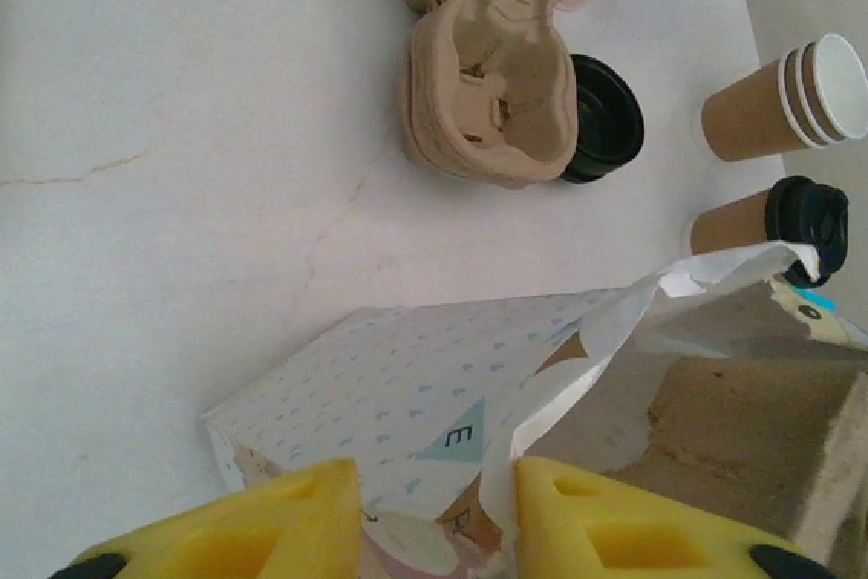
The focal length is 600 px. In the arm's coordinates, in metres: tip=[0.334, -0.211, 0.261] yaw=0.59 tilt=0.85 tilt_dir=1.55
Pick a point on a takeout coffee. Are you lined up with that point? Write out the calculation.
Takeout coffee: pixel (784, 219)
Going straight down, the gripper lands at: (167, 427)
Offset right in the image ≈ 0.401 m
Offset up in the image ≈ 0.137 m
Image right, in the arm's axes = (cos(yaw), sin(yaw)) = (cos(0.59), sin(0.59)) = (0.831, 0.556)
Image up, in the arm's axes = (-sin(yaw), cos(yaw)) = (-0.556, 0.831)
Move = offset right · image right + offset up · image up = 0.401 · (0.831, 0.556) + 0.137 · (-0.556, 0.831) = (0.257, 0.337) m
Target = tip + move = (0.334, -0.211) + (0.257, 0.337) = (0.591, 0.126) m
Distance to move = √(0.257² + 0.337²) = 0.424 m
Lined up (within 0.02 m)? 0.424 ≥ 0.02, so no
